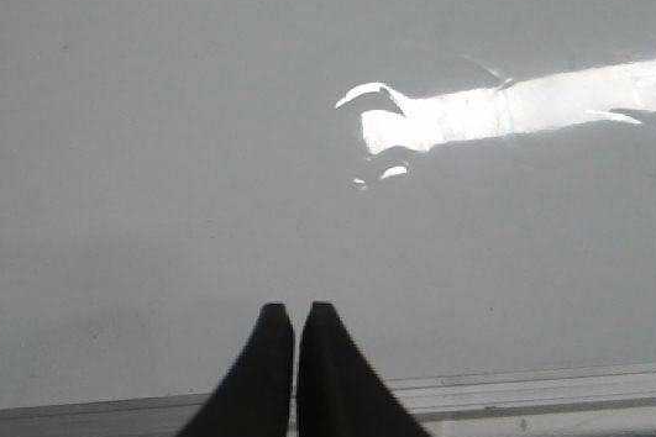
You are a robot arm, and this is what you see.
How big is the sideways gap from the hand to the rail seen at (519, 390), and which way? Roughly 6.2 cm right for the rail seen at (519, 390).
